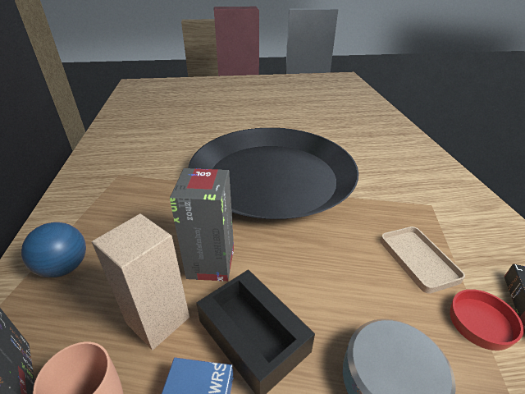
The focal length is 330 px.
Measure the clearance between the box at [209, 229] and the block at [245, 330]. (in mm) 22 mm
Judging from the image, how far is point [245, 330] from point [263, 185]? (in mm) 252 mm
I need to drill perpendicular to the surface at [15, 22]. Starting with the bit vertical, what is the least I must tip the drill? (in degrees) 90 degrees
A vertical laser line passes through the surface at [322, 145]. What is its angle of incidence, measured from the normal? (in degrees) 40 degrees
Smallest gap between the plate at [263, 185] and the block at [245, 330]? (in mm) 89 mm
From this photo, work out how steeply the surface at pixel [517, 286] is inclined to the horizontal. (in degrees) 89 degrees
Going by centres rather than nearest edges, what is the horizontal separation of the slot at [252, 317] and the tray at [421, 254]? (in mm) 227 mm
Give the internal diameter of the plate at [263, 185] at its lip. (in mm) 266 mm
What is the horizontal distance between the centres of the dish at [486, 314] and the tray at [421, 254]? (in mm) 92 mm
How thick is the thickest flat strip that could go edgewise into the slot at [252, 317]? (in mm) 32 mm
